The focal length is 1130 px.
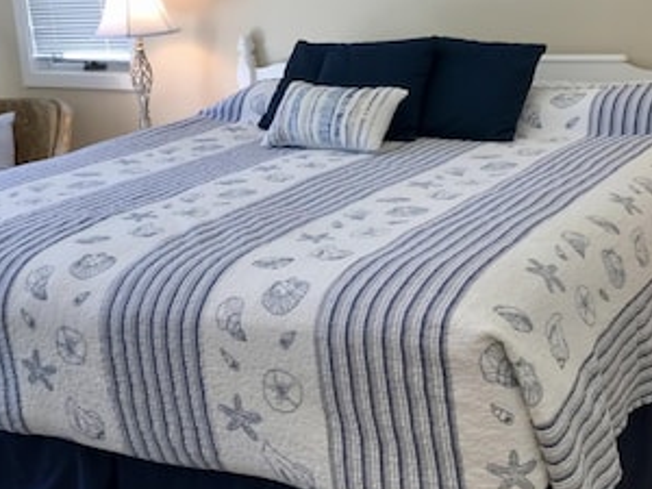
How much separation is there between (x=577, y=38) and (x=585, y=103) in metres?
0.37

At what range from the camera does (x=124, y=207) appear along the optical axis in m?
2.79

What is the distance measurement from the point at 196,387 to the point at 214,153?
1.44 meters

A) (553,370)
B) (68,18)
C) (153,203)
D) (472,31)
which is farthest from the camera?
(68,18)

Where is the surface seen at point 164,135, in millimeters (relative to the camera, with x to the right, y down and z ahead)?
(-540, -363, 3764)

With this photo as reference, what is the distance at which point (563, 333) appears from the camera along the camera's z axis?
2053 mm

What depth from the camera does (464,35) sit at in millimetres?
3842

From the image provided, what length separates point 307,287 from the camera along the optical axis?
211cm

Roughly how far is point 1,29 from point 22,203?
2261mm

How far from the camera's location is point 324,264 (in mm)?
2212

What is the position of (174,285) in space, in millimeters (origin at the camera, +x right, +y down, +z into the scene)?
(-296, 80, 2220)

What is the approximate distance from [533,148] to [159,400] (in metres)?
1.49

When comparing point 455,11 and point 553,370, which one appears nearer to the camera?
point 553,370

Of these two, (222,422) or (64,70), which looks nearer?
(222,422)

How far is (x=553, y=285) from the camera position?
6.89ft

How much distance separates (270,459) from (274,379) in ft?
0.52

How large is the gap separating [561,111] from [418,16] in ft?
2.48

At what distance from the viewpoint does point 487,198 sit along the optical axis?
8.69ft

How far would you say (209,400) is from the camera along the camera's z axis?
84.3 inches

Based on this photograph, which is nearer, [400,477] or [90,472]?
[400,477]

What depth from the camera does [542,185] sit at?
2.74 m

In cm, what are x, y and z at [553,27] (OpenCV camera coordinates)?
(75, -71, 368)

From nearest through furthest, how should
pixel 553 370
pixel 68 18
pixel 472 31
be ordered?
pixel 553 370, pixel 472 31, pixel 68 18
